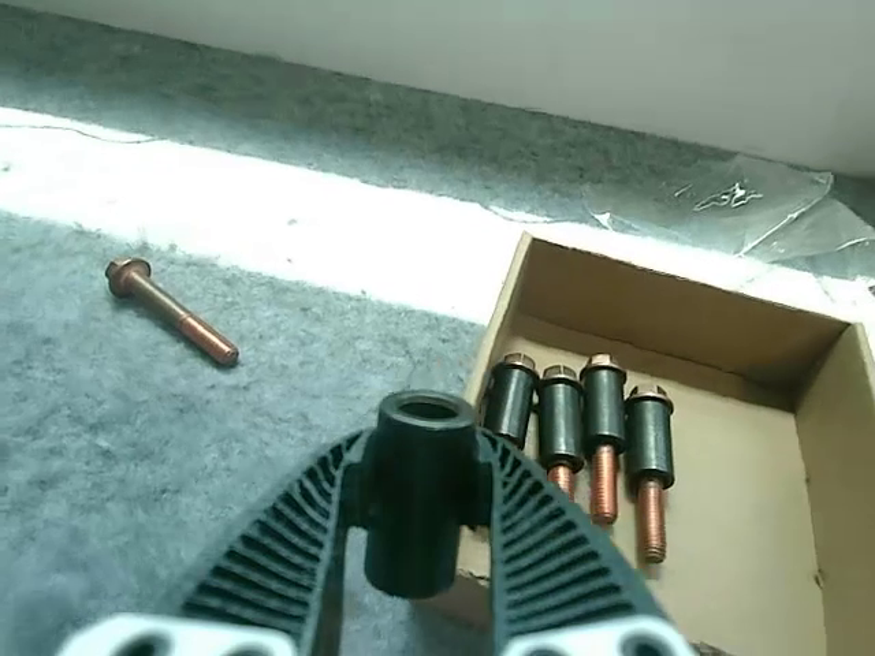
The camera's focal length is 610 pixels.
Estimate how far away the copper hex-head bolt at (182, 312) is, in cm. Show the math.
Physical span ≈ 7.2 cm
Edges: (110, 265), (236, 347)
Apparent span = √((236 − 110)² + (347 − 265)²) = 150 px
Distance = focal length × physical span / apparent span = 610 × 7.2 / 150 = 29.3 cm
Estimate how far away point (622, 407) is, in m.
0.262
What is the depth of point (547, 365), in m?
0.294
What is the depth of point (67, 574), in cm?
20.8
